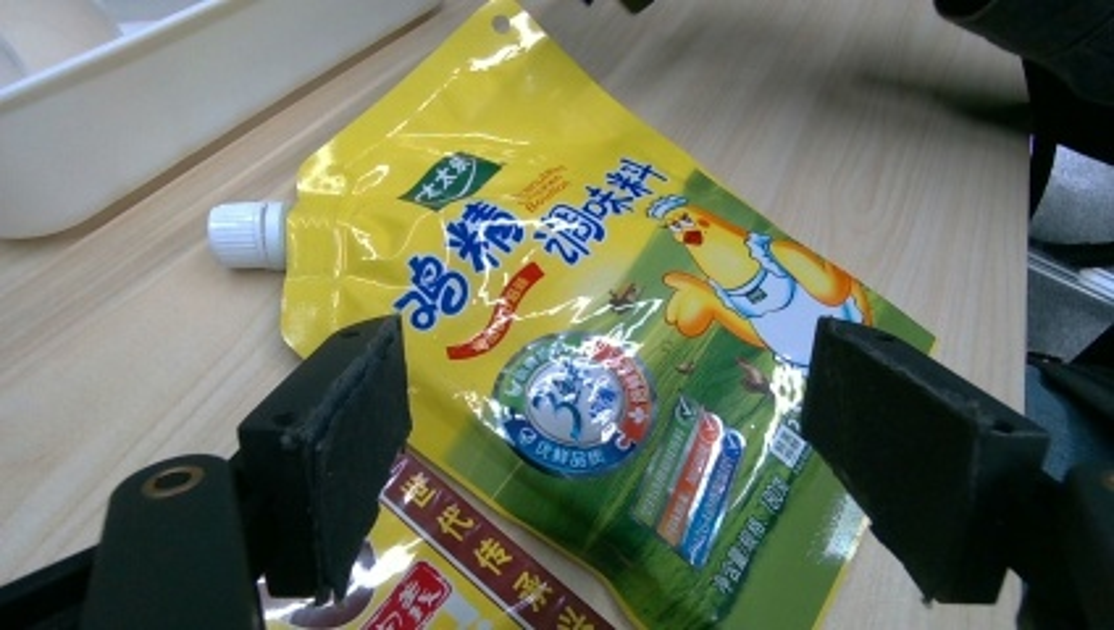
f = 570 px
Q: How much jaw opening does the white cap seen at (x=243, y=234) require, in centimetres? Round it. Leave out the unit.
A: 2
